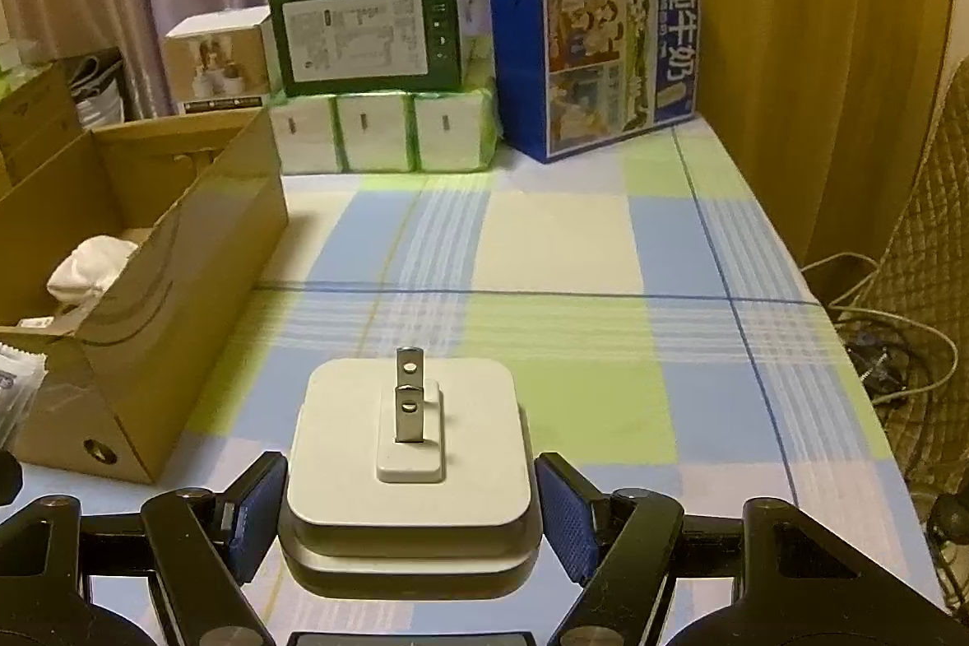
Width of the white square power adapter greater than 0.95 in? yep
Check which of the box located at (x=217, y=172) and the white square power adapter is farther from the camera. the box
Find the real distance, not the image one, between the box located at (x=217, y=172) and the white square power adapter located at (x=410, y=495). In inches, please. 15.8 in
